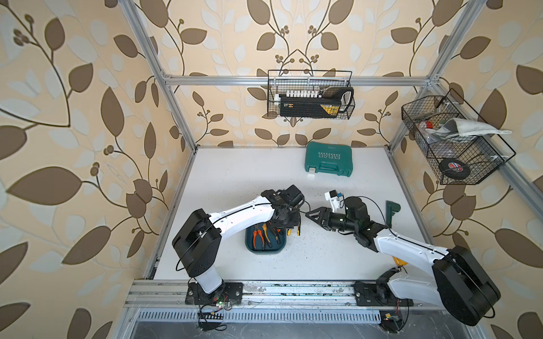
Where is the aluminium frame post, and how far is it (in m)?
(472, 8), 0.722 m
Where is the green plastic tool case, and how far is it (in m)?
(320, 157), 1.122 m
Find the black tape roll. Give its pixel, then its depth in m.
(454, 169), 0.733 m
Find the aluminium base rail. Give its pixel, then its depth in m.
(259, 296), 0.762 m
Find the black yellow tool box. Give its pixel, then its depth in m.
(328, 106), 0.853 m
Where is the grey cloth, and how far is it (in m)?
(455, 127), 0.651 m
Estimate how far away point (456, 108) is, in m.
0.782
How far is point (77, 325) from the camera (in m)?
0.559
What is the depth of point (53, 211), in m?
0.509
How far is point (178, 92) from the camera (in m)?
1.005
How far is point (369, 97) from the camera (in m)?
1.004
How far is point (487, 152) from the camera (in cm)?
65.5
